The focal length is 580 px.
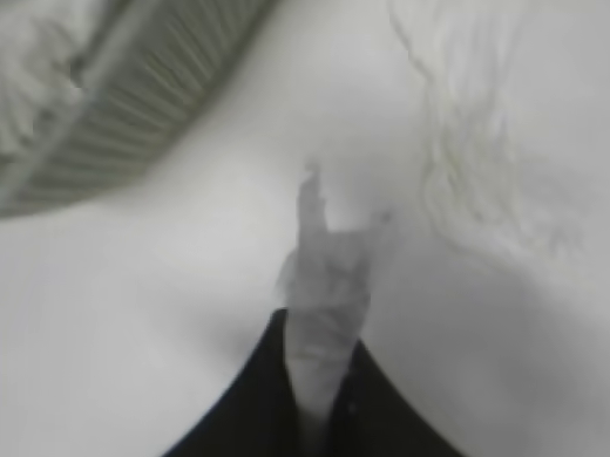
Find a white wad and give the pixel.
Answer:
[32, 49]

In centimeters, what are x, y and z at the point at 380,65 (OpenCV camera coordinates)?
(3.0, -6.4, 22.4)

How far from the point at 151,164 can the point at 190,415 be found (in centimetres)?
9.5

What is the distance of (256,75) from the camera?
0.223 metres

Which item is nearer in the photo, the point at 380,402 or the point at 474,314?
the point at 380,402

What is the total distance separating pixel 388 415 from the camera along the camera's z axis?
0.081m

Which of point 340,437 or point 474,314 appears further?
point 474,314

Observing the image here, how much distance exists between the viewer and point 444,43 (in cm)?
22.3

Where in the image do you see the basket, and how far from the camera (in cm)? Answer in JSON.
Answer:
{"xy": [156, 79], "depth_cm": 16.2}

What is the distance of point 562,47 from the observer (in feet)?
0.733

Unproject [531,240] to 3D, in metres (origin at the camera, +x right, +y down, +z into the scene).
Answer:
(0.085, 0.004, 0.220)

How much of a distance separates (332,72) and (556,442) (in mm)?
159

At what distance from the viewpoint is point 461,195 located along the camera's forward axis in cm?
21.9

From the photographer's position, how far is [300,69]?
0.224m

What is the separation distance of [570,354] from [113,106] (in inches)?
7.07

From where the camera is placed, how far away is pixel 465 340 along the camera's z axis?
21.6cm

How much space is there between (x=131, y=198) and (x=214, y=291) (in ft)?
0.157

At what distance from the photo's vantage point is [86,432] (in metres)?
0.215

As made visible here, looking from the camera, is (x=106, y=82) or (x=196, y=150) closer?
(x=106, y=82)
